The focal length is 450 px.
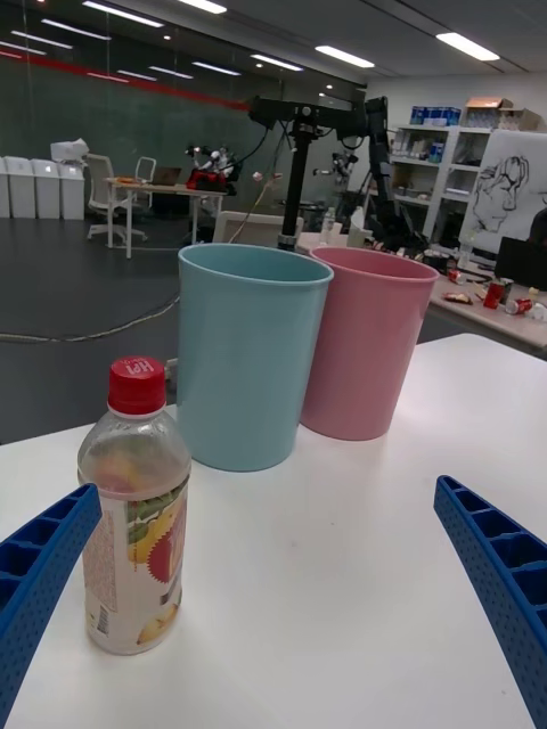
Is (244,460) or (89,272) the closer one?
(244,460)

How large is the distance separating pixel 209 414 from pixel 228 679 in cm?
24.0

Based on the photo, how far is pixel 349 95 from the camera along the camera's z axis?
24.081 feet

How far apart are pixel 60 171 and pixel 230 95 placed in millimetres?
2868

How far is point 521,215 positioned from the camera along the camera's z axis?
5.606m

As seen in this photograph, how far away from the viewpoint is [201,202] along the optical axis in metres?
5.805

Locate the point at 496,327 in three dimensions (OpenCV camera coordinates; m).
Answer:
(0.784, -0.138, 1.552)

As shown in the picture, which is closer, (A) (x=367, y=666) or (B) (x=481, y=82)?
(A) (x=367, y=666)

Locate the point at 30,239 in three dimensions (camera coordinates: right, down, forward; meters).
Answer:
(-2.619, -1.382, 4.819)

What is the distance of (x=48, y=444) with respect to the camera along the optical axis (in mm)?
492

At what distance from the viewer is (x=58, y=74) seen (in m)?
5.561

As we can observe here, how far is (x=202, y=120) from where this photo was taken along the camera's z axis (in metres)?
6.611

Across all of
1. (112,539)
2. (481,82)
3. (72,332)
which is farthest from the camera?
(481,82)

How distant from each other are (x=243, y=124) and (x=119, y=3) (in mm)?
2146

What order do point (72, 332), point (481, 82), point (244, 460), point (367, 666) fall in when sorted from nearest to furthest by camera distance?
1. point (367, 666)
2. point (244, 460)
3. point (72, 332)
4. point (481, 82)

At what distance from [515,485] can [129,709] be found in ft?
1.539

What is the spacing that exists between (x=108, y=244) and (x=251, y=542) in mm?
5026

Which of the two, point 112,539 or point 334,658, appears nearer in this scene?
point 112,539

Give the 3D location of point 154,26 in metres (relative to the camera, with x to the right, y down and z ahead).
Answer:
(-1.573, -4.573, 5.948)

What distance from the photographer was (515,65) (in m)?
5.809

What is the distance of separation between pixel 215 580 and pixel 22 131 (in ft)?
22.177

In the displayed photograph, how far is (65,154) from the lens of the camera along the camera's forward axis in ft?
18.491

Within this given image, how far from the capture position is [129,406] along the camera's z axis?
0.799ft
